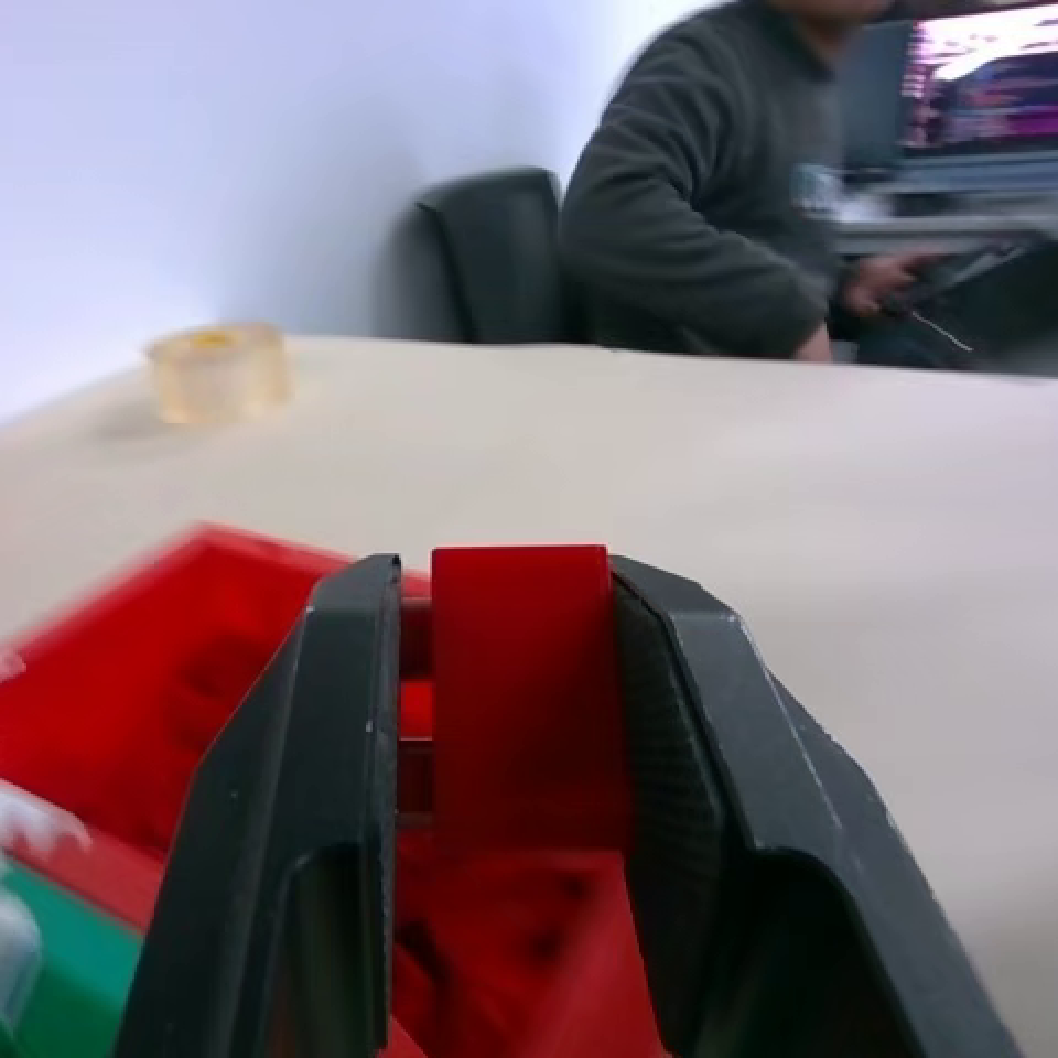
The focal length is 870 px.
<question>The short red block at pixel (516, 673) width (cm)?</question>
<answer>1.8</answer>
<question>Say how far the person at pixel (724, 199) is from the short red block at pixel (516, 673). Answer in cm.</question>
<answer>97.9</answer>
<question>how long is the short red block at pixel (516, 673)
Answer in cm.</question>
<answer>3.0</answer>
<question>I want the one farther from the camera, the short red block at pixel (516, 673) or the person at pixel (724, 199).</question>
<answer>person</answer>
